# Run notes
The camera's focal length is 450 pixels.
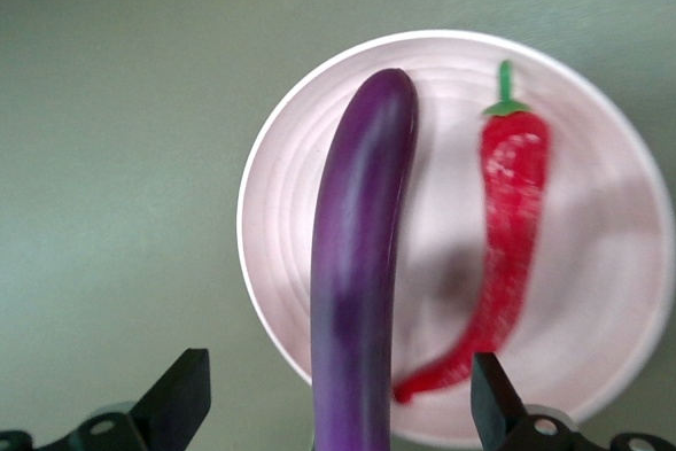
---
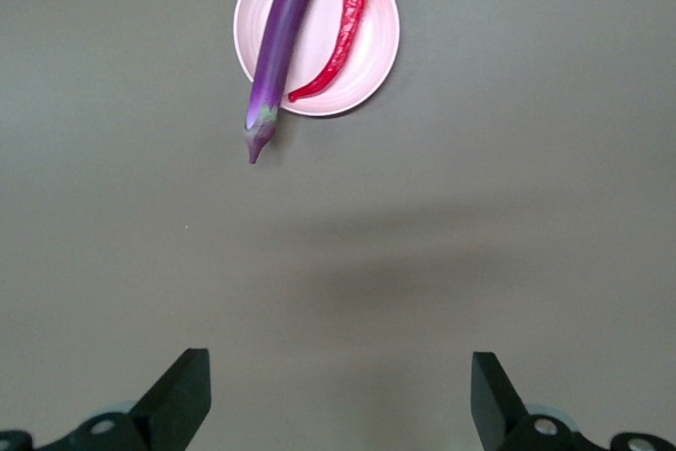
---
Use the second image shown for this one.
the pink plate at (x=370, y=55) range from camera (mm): 544
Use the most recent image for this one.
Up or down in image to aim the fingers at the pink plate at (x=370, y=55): up
